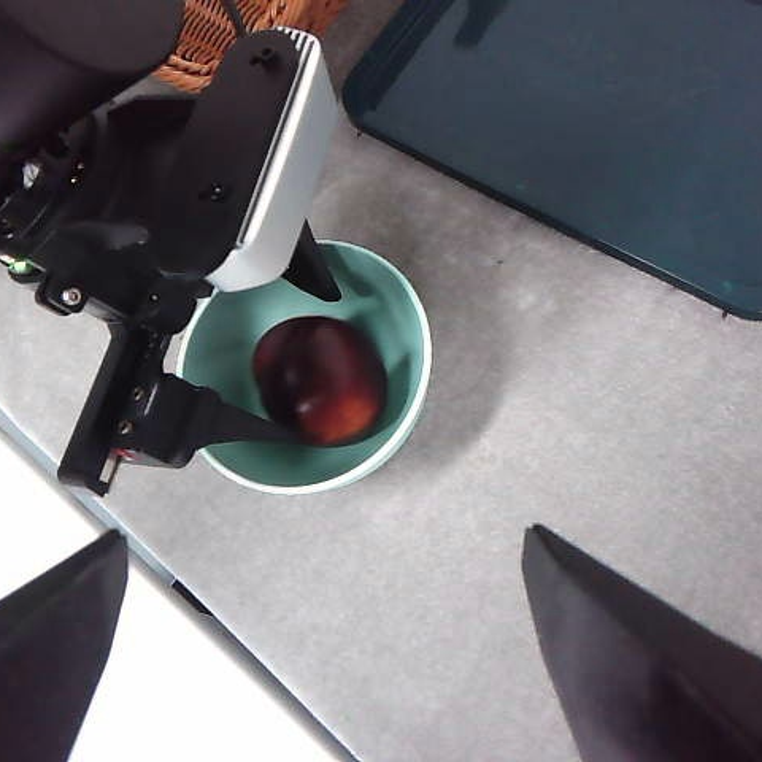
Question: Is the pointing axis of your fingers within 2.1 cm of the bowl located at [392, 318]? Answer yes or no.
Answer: No.

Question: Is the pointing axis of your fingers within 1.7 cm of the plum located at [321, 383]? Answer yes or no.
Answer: No.

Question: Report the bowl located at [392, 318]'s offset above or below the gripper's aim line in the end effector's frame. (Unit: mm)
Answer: The gripper's vertical error to the bowl located at [392, 318], expressed in its own frame, is 24 mm down.

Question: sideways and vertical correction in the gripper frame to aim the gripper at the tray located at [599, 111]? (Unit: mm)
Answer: The sideways and vertical offset from the gripper's axis to the tray located at [599, 111] is 140 mm to the right and 66 mm up.

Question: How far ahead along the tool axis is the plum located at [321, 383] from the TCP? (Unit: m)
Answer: The remaining forward travel before the fingers are even with the plum located at [321, 383] is 0.175 m.

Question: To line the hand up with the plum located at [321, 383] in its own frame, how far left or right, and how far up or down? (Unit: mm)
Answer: To line the gripper up with the plum located at [321, 383] in its own frame, it should move 2 mm to the left and 38 mm down.

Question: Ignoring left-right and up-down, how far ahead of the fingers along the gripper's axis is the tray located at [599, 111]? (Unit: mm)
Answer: Moving straight along its axis, the tool tip reaches the level of the tray located at [599, 111] after 289 mm.

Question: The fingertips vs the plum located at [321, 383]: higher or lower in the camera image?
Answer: The fingertips are lower in the camera image.

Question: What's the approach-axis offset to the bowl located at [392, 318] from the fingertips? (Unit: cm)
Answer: To be level with the bowl located at [392, 318], the gripper must still advance 22.2 cm.

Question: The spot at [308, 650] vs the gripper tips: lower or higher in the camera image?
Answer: The spot at [308, 650] is lower in the camera image.

